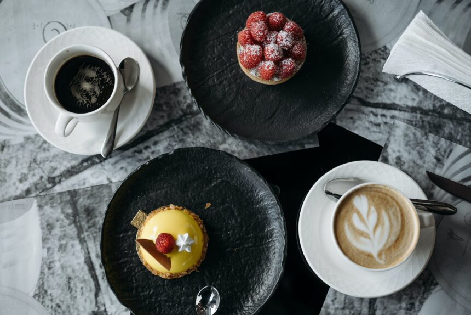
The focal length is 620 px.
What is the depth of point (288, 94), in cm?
74.2
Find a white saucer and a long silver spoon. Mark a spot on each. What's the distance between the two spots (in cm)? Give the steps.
White saucer: pixel (326, 246), depth: about 69.2 cm
Long silver spoon: pixel (419, 204), depth: about 68.2 cm
Gap across the image: about 11.1 cm
Depth gap = 69.2 - 68.2 = 1.0 cm
Total distance = sqrt(gap across the image^2 + depth gap^2) = sqrt(11.1^2 + 1.0^2) = 11.1 cm
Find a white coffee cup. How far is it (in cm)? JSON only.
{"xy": [419, 223], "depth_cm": 65.5}
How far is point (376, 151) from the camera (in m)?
0.75
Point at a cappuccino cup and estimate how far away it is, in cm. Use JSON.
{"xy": [377, 226], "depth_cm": 65.6}
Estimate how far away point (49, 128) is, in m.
0.72
